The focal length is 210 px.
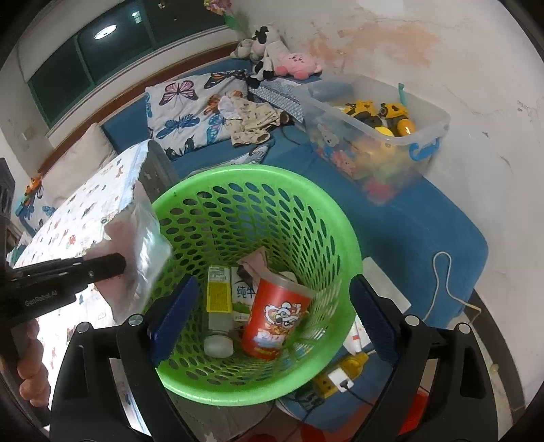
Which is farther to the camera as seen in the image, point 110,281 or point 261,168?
point 261,168

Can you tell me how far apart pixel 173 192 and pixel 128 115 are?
1.115m

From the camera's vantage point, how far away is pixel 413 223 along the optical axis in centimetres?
49.0

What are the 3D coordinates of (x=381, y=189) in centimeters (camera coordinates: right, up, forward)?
(29.2, 8.0, 51.0)

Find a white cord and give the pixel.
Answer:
(438, 278)

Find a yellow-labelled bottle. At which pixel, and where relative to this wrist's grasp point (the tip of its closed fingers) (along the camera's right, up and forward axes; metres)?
[217, 295], offset (-0.085, -0.076, 0.157)

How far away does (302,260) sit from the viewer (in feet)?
1.087

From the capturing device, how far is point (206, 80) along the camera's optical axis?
91.5 centimetres

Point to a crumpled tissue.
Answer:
(254,265)

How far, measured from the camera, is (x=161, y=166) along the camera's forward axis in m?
0.501

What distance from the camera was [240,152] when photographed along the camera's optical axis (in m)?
0.839

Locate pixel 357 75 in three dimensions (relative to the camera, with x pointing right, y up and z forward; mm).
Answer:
(326, 560, 630)

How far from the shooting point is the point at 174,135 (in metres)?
0.939

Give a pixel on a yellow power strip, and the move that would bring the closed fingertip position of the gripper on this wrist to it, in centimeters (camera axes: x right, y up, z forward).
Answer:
(325,386), offset (9.8, -28.5, 17.1)

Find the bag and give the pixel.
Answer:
[142,245]

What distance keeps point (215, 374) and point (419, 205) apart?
25.30 inches

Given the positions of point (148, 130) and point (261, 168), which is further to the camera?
point (148, 130)

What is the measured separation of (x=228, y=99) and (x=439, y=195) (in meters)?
1.024

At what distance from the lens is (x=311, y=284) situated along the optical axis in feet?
1.063

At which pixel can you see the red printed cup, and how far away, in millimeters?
[275, 319], 238 millimeters

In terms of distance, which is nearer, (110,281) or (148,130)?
(110,281)

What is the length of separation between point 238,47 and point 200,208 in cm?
118.9

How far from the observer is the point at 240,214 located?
32.0cm
